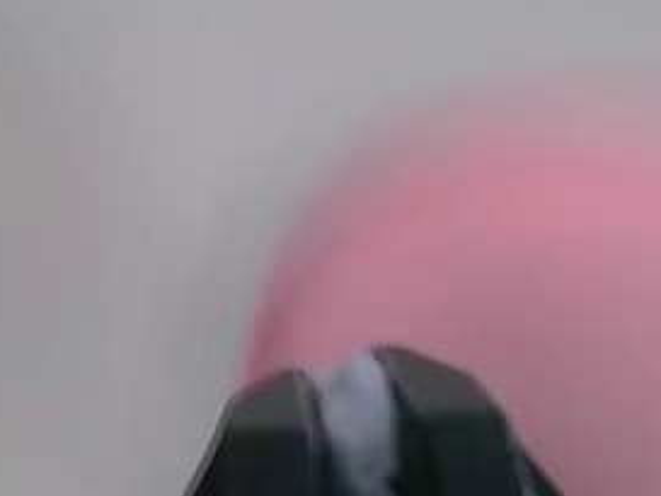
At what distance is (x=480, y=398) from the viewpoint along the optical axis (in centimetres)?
8.0

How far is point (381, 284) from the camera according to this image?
24.2 centimetres

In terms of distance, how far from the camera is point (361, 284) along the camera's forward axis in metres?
0.239

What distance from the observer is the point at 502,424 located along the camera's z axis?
77 millimetres

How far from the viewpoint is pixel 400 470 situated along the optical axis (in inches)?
3.08
